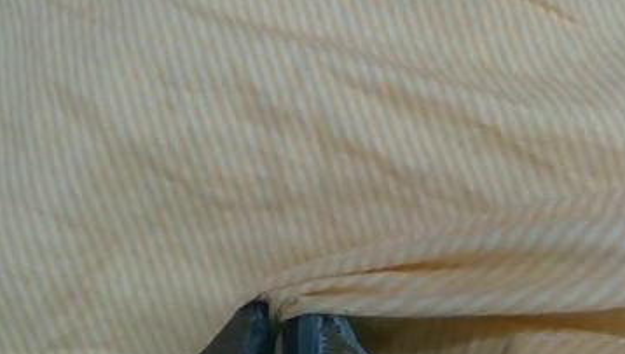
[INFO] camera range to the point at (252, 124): 18.1cm
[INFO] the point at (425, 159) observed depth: 17.7cm
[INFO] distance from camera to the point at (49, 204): 17.6cm
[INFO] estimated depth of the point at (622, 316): 16.1cm
